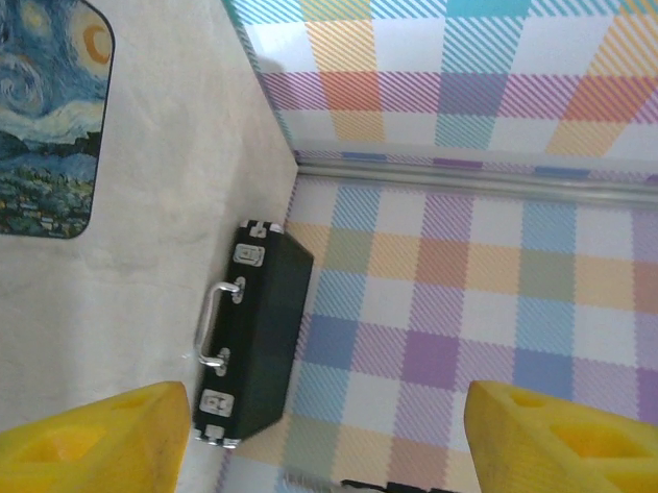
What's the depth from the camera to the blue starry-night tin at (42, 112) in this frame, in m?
0.198 meters.
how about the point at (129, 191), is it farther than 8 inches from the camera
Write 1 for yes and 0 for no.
1
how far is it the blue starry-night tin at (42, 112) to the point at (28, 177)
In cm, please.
3.3 centimeters.
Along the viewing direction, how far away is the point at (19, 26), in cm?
18.2 centimeters.
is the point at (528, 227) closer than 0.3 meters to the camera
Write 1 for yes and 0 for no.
0
